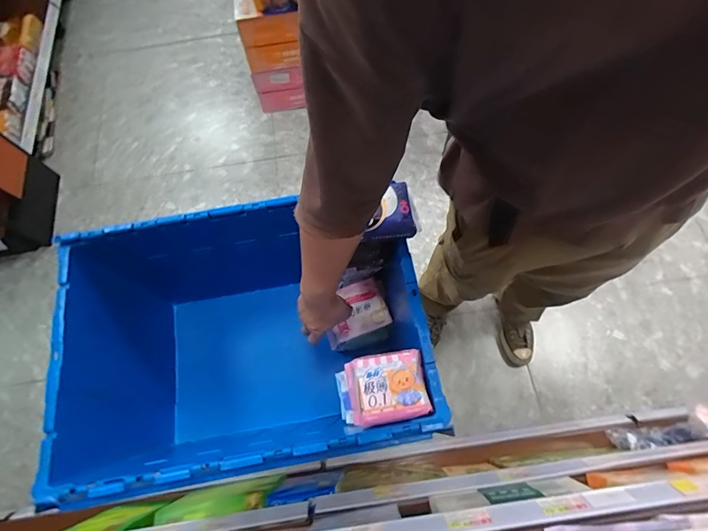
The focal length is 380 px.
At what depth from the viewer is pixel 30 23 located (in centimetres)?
186.0

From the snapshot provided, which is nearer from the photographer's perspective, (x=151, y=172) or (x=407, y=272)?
(x=407, y=272)

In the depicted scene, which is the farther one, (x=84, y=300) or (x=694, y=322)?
(x=694, y=322)

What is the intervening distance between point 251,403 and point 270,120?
139.1 cm

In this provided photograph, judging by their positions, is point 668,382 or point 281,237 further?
point 668,382

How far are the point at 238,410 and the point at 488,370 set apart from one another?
2.894ft

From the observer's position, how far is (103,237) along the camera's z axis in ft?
2.19

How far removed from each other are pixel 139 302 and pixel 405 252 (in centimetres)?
57.3

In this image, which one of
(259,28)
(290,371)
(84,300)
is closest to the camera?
(84,300)

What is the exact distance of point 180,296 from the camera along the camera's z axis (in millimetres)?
926

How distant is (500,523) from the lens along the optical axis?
1.828 feet

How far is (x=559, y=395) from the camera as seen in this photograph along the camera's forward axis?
1.37 meters

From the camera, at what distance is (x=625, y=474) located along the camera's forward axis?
2.454ft

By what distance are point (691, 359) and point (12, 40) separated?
313.7 centimetres

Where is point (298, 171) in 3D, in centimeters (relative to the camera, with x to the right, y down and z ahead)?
(-26.9, -45.4, 186.2)

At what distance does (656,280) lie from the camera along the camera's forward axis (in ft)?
4.95

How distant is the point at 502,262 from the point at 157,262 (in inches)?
25.96

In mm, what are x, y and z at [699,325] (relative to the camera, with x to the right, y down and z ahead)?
(1296, 224, 1445)

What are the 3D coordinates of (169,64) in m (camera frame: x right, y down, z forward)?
(-0.966, -1.053, 2.020)

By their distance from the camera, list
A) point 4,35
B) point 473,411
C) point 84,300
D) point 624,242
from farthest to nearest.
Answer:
point 4,35 → point 473,411 → point 84,300 → point 624,242

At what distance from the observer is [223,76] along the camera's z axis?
199.7 centimetres

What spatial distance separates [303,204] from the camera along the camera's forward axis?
438mm

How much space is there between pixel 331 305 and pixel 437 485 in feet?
1.62
